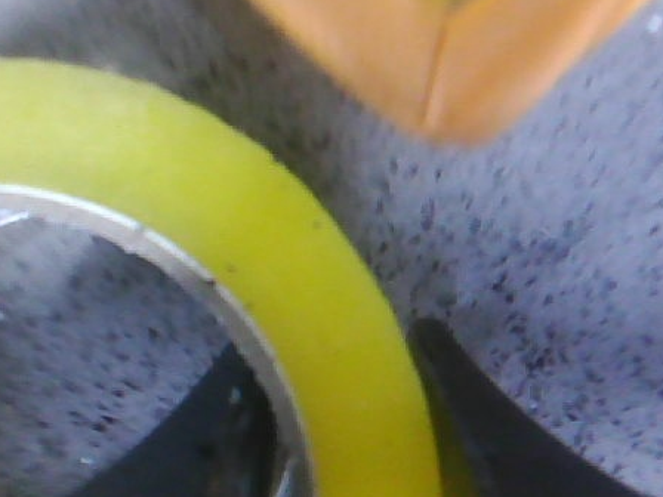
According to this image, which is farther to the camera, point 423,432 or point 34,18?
point 34,18

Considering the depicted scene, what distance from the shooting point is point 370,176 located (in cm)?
14.1

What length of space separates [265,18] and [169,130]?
0.208 feet

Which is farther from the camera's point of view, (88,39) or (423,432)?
(88,39)

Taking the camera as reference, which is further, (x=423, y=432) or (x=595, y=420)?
(x=595, y=420)

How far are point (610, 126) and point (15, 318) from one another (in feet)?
0.394

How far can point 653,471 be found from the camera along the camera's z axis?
0.480ft

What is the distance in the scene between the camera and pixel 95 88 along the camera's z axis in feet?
0.274

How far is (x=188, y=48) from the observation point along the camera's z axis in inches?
5.49

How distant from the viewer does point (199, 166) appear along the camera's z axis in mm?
83

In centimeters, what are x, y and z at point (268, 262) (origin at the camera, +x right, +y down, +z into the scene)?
(-0.7, 0.2, 8.3)

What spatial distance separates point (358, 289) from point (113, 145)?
0.033 m

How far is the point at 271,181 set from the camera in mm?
86

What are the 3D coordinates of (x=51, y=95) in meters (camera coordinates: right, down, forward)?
(-0.031, -0.017, 0.082)

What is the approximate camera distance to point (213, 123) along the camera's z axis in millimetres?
87

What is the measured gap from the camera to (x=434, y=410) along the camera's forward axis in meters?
0.093

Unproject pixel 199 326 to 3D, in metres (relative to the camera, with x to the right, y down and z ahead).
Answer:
(-0.025, 0.015, 0.142)

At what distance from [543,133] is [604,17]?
0.067m

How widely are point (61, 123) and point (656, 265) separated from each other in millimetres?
113

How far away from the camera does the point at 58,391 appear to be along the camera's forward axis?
144 mm

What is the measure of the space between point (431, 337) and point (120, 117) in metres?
0.054
